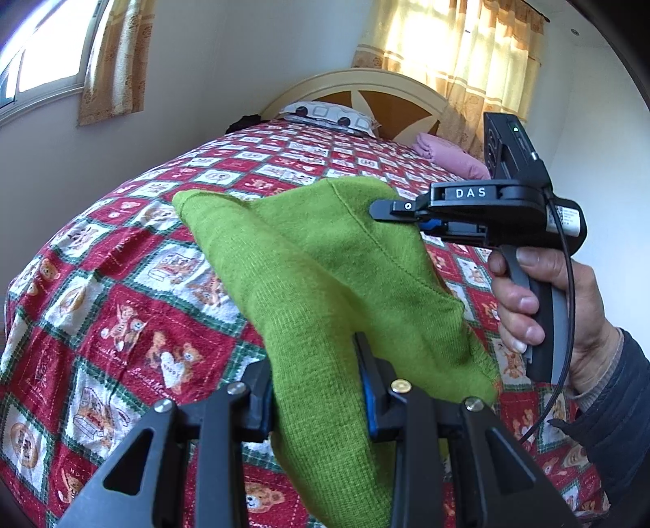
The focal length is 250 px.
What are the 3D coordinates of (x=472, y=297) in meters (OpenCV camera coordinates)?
(0.238, 0.032, 0.329)

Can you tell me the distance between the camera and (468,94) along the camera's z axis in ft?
3.949

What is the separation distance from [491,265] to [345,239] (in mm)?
117

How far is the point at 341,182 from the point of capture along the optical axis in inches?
8.95

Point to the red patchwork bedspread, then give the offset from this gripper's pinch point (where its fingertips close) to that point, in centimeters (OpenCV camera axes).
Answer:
(134,309), offset (-17.1, -0.4, 5.6)

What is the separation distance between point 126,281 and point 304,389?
9.53 inches

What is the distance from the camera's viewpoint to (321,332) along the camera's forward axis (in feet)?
0.305

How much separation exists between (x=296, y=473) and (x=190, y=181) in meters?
0.503

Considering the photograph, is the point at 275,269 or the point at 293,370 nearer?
the point at 293,370

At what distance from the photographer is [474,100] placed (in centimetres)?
121.5

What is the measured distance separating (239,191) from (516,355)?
52.2 centimetres

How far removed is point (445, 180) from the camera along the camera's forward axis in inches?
38.63

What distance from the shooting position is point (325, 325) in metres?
0.096

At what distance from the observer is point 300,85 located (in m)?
1.422

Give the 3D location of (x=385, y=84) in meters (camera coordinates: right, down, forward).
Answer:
(0.481, -1.361, 1.326)

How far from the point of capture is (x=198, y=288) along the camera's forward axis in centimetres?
23.2

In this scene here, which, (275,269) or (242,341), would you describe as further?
(242,341)
